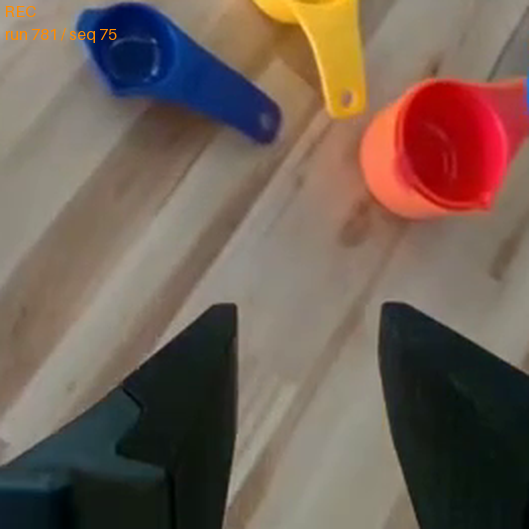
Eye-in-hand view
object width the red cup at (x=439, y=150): 4.0 in
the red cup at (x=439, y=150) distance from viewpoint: 17.2 in
